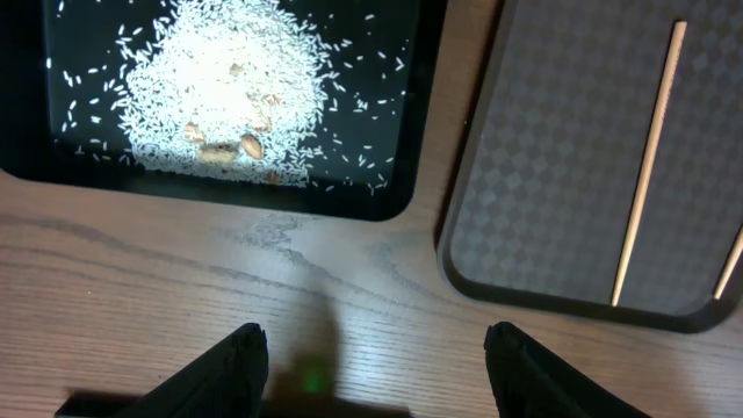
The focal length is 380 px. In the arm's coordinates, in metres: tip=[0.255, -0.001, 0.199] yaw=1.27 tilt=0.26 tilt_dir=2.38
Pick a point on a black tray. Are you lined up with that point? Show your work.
Black tray: pixel (37, 158)
Where the gripper would land: (342, 193)
Error right in the picture ≈ -0.208 m
Error up in the picture ≈ 0.027 m
Picture right, in the arm's axes = (cos(yaw), sin(yaw)) = (cos(1.27), sin(1.27)) = (0.296, 0.955)
Picture up, in the arm's axes = (-sin(yaw), cos(yaw)) = (-0.955, 0.296)
Move = error right · picture right + error up · picture up = -0.208 · (0.296, 0.955) + 0.027 · (-0.955, 0.296) = (-0.087, -0.191) m
Target = tip + move = (0.255, -0.001) + (-0.087, -0.191) = (0.168, -0.192) m
Length of the move = √((-0.087)² + (-0.191)²) = 0.210 m
Lined up (within 0.02 m)? 0.210 ≥ 0.02, so no
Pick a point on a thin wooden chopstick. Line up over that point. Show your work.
Thin wooden chopstick: pixel (679, 28)
Where the gripper would land: (342, 193)
Error right in the picture ≈ 0.264 m
Error up in the picture ≈ 0.131 m
Picture right, in the arm's axes = (cos(yaw), sin(yaw)) = (cos(1.27), sin(1.27)) = (0.296, 0.955)
Picture up, in the arm's axes = (-sin(yaw), cos(yaw)) = (-0.955, 0.296)
Move = error right · picture right + error up · picture up = 0.264 · (0.296, 0.955) + 0.131 · (-0.955, 0.296) = (-0.047, 0.291) m
Target = tip + move = (0.255, -0.001) + (-0.047, 0.291) = (0.208, 0.290) m
Length of the move = √((-0.047)² + 0.291²) = 0.295 m
Lined up before moving (within 0.02 m)? 0.295 ≥ 0.02, so no
